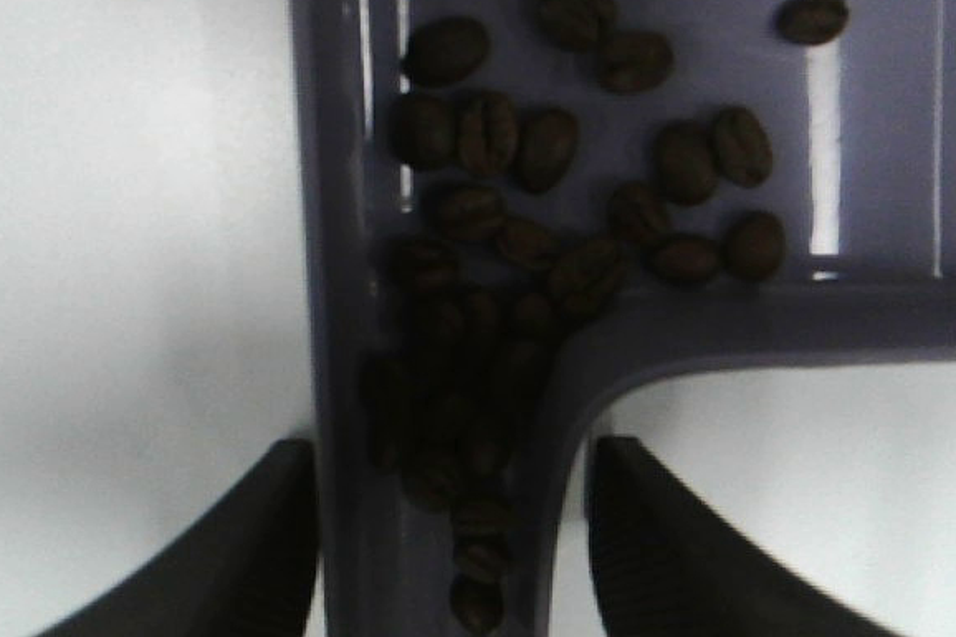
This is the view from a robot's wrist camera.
up or down, gripper frame, gripper line to the purple-grey plastic dustpan near (918,121), how far
I need it in centimeters. Roughly is fine. Just the number. Positive means down.
-5
For alignment with the purple-grey plastic dustpan near (918,121), what lateral step should the arm take, in centimeters? Roughly is fine. Just the number. Use signs: + is left.
-6
